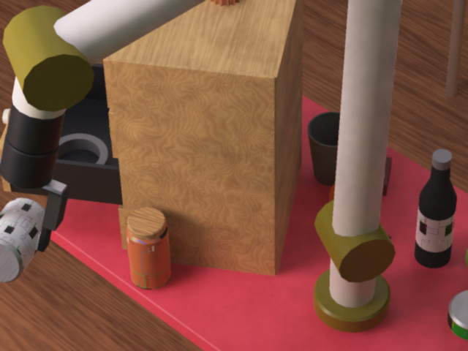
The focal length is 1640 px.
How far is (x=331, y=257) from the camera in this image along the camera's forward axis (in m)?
2.509

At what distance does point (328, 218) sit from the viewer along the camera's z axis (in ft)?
8.249

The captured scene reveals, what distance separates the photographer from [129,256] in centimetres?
263.4

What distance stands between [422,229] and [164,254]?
41.6 cm

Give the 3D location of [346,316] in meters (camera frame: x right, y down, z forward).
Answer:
(0.178, 0.222, 2.578)

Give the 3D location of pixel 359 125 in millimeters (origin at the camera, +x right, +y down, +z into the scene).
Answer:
(177, -71, 2312)

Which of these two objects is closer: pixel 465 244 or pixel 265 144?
pixel 265 144

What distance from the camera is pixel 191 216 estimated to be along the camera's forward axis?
262.0 cm

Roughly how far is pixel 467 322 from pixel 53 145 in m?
0.780

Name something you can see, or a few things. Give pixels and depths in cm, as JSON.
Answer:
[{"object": "jar", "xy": [148, 248], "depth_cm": 259.2}, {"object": "can", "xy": [18, 236], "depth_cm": 222.5}]

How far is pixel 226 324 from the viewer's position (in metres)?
2.616

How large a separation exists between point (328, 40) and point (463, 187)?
0.582 metres

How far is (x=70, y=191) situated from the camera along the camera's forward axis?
8.691 ft

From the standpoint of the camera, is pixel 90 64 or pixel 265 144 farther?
pixel 265 144

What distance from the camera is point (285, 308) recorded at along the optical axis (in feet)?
8.649

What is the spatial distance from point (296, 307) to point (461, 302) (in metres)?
0.263

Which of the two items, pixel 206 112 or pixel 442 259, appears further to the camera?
pixel 442 259

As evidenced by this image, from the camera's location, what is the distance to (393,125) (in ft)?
12.510
